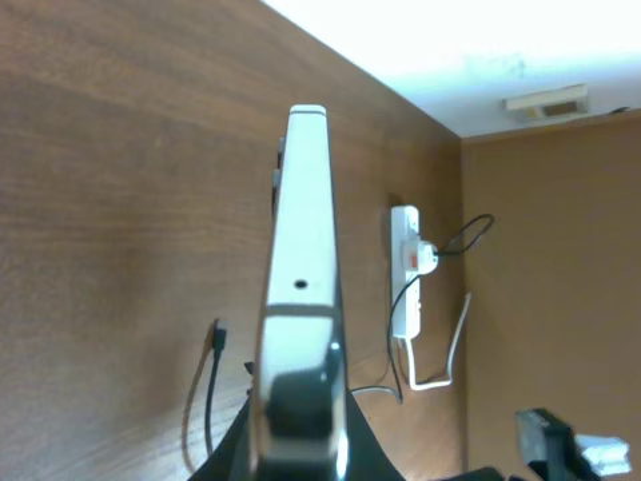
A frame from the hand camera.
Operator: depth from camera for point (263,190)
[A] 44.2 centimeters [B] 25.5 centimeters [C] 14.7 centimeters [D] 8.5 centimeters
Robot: A
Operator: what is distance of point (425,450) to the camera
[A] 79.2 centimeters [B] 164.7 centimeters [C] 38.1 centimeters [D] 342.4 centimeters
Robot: A
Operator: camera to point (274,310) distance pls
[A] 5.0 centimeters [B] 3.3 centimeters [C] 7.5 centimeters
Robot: C
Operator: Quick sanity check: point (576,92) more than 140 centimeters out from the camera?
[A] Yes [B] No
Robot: B
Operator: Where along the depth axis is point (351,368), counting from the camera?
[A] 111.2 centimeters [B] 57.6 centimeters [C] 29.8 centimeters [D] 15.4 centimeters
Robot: B
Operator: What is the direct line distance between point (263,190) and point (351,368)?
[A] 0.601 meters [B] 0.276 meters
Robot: B
